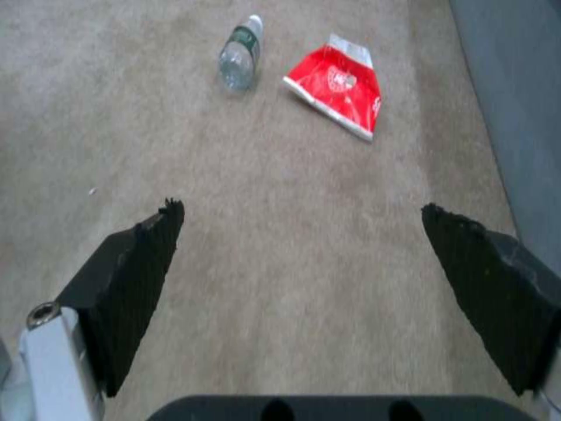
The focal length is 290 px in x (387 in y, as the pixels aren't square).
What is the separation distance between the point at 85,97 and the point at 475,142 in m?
0.65

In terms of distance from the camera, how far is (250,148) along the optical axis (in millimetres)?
423

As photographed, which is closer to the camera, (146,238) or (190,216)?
(146,238)

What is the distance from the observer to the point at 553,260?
31.8cm

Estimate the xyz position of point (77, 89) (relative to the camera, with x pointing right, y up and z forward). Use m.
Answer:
(-0.324, 0.149, 0.450)

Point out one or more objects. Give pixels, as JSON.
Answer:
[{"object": "small clear green-labelled bottle", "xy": [238, 52]}]

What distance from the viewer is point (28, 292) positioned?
0.28 meters

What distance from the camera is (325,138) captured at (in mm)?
455

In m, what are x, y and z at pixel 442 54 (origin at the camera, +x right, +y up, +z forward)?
(0.376, 0.277, 0.653)

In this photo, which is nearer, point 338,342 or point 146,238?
point 146,238

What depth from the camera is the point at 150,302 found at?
9.5 cm

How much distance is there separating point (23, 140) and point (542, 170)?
680 millimetres

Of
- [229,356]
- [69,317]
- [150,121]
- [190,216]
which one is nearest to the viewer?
[69,317]

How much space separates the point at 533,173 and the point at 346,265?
0.884ft

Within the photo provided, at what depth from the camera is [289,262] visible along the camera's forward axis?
0.33m

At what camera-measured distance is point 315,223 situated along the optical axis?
36.6 cm

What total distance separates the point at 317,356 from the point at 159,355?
0.15 meters

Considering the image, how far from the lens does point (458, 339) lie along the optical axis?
1.009 feet
